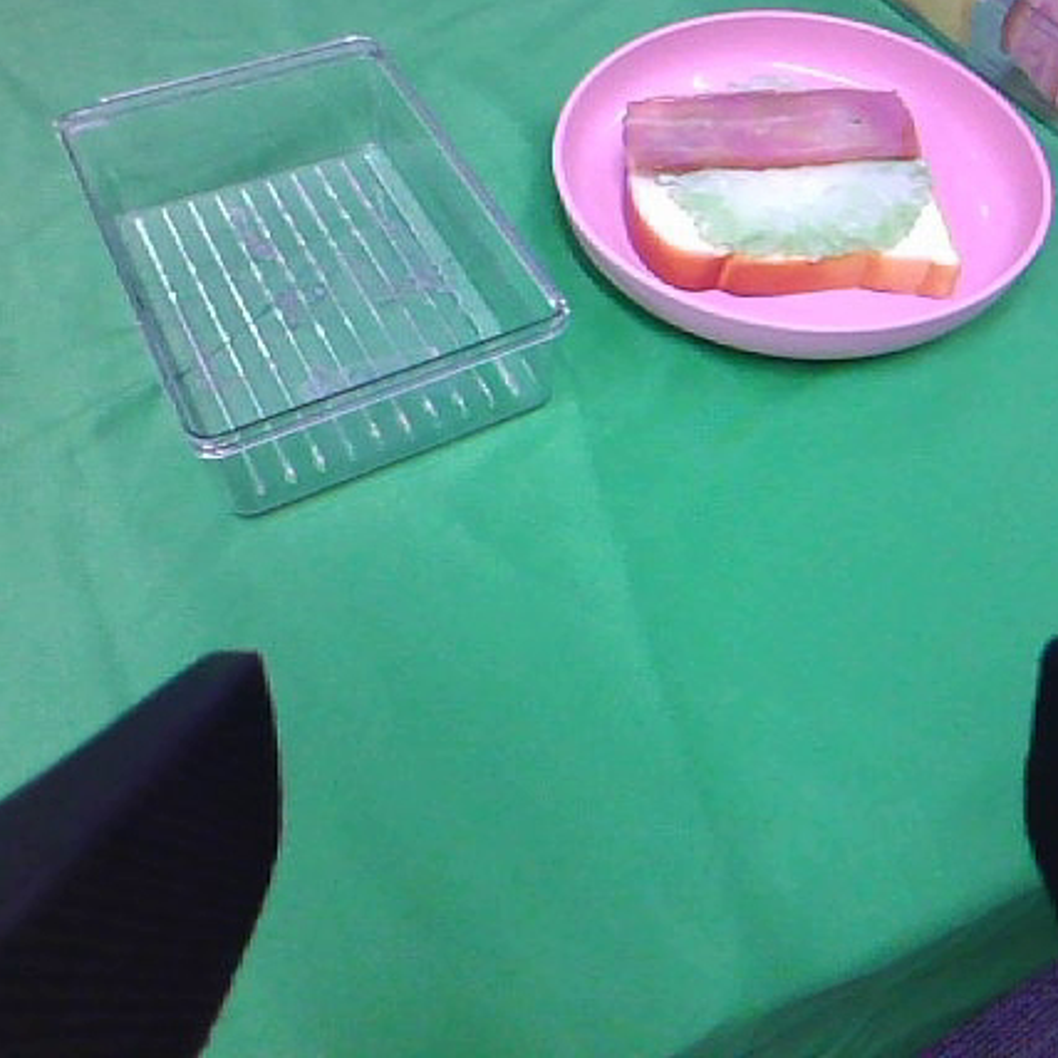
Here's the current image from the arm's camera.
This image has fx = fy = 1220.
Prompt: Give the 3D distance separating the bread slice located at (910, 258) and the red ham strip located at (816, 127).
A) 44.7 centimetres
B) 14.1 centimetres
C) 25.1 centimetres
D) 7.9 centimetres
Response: D

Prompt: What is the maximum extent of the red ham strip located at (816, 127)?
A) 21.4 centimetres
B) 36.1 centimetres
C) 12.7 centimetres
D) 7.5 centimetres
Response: C

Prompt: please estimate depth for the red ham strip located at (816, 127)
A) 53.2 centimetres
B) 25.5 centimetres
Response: A

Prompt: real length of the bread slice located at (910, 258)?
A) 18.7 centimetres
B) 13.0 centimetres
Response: B

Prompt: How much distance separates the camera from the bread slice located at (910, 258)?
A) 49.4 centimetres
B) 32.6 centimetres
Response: A

